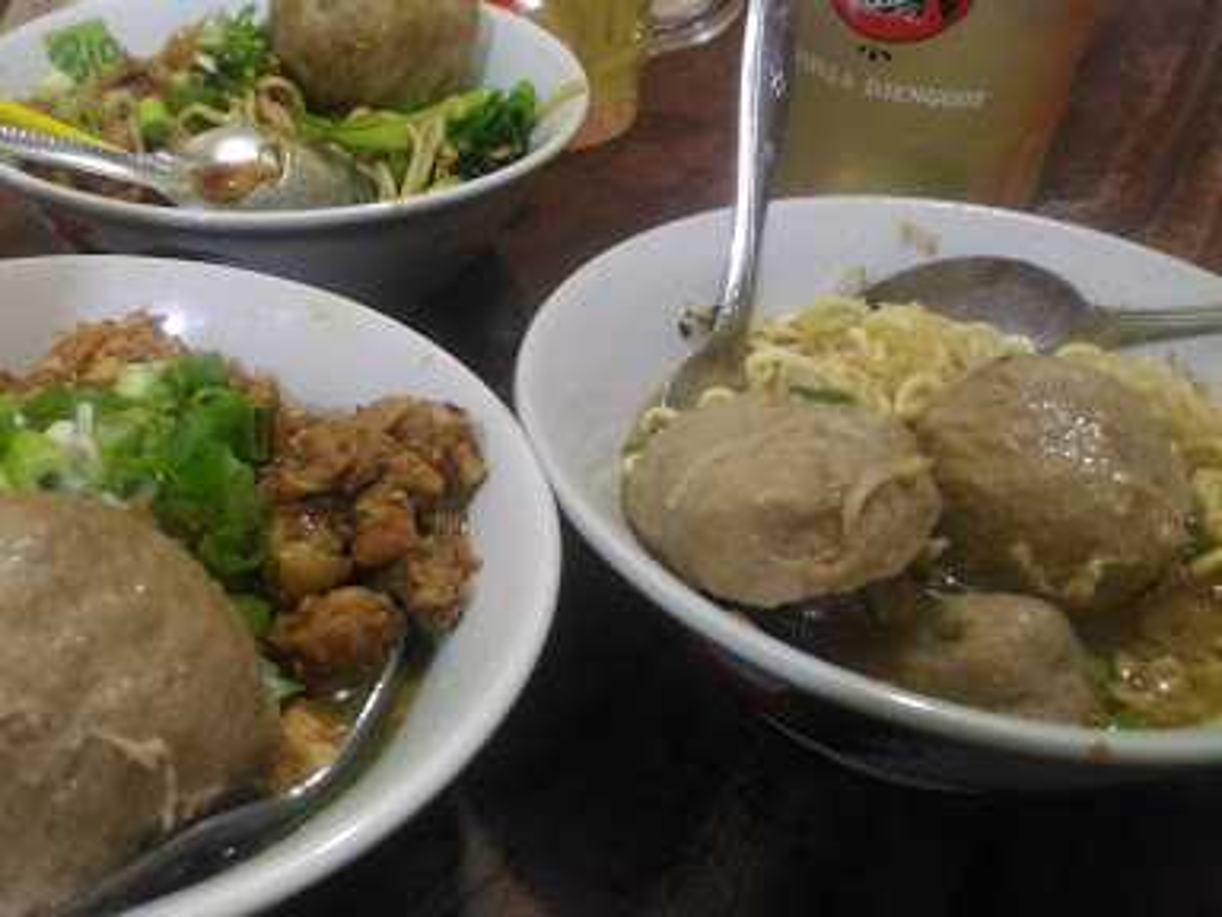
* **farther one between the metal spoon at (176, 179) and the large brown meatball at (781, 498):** The metal spoon
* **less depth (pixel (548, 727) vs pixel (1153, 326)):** Pixel (548, 727)
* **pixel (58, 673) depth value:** 289mm
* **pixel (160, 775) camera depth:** 294mm
